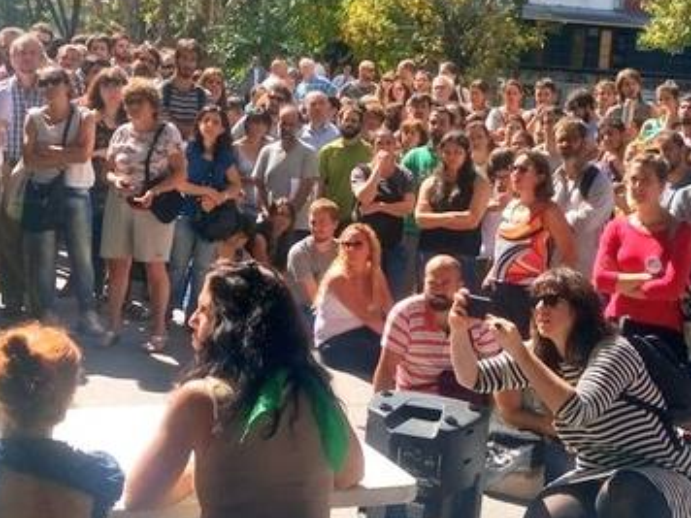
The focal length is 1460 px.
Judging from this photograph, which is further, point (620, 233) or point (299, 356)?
point (620, 233)

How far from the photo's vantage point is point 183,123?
33.5 feet

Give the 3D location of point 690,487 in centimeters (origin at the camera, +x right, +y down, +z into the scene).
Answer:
(120, 80, 515)

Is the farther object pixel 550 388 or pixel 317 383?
pixel 550 388

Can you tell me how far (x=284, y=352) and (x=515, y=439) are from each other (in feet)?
7.99

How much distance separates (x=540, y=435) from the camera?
5.95 meters

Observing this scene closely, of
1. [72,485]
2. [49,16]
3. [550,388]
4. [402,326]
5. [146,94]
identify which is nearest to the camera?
[72,485]

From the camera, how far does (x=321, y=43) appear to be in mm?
25137

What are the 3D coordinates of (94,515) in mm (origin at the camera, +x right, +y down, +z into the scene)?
(-571, 582, 3312)

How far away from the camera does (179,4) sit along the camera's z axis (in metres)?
26.5

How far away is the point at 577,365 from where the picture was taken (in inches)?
209

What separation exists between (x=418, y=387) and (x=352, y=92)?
8.21m

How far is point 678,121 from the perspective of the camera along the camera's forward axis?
11.0 m

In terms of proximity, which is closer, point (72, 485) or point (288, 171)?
point (72, 485)

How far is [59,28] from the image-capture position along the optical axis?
140ft

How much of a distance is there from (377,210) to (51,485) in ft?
20.6

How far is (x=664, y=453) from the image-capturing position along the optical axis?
5192 mm

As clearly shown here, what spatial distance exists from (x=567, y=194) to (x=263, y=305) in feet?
16.2

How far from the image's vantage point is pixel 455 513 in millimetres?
5168

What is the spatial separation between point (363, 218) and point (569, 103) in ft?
9.24

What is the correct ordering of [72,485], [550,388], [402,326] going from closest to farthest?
[72,485] < [550,388] < [402,326]

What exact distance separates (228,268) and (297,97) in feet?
30.8

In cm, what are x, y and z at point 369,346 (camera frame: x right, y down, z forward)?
(13, 48, 812)
